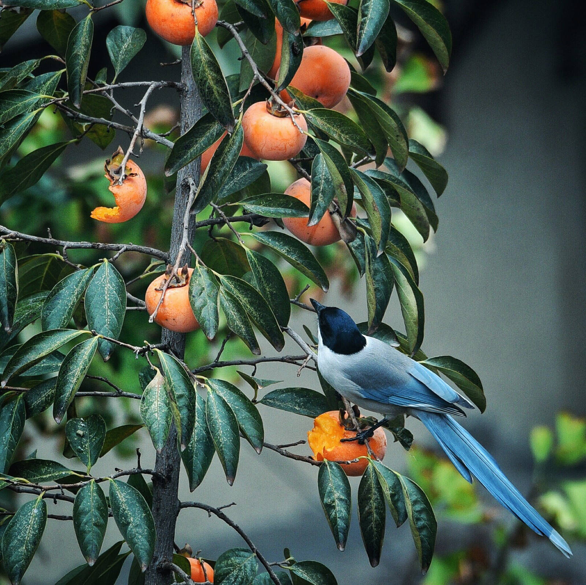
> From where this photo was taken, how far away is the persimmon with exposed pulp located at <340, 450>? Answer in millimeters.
890 millimeters
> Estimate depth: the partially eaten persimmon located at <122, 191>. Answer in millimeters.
840 millimeters
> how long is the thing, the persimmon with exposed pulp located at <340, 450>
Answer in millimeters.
68 millimeters
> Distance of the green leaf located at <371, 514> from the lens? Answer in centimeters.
83.7 centimeters
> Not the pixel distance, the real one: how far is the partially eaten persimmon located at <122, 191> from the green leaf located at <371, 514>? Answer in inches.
13.1 inches
